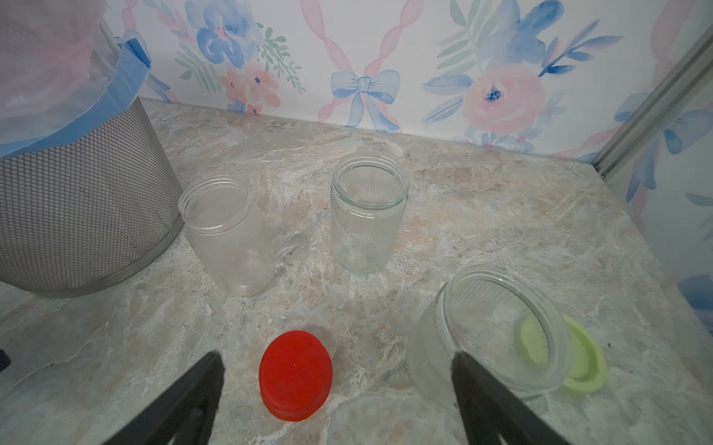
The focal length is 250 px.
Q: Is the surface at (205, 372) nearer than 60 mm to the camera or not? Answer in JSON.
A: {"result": false}
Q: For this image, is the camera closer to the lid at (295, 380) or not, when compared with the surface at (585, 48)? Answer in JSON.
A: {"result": true}
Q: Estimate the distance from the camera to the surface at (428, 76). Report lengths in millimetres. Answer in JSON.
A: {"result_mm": 491}
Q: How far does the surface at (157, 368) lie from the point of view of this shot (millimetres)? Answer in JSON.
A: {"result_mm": 258}
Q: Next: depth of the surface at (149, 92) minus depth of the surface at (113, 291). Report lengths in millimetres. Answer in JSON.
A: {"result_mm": 336}
